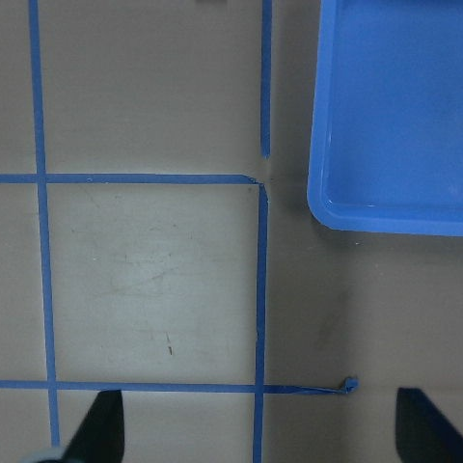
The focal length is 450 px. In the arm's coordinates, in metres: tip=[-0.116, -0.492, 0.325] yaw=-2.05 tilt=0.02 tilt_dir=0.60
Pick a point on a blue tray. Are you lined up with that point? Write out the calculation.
Blue tray: pixel (422, 144)
Going straight down, the gripper lands at: (245, 253)
Error right in the picture ≈ 0.188 m
Error up in the picture ≈ 0.113 m
Picture right, in the arm's axes = (cos(yaw), sin(yaw)) = (cos(-2.05), sin(-2.05)) = (-0.461, -0.887)
Picture up, in the arm's axes = (-sin(yaw), cos(yaw)) = (0.887, -0.461)
Move = error right · picture right + error up · picture up = 0.188 · (-0.461, -0.887) + 0.113 · (0.887, -0.461) = (0.014, -0.219) m
Goal = tip + move = (-0.116, -0.492) + (0.014, -0.219) = (-0.102, -0.711) m
Distance to move = √(0.014² + (-0.219)²) = 0.219 m
Lined up (within 0.02 m)? 0.219 ≥ 0.02, so no
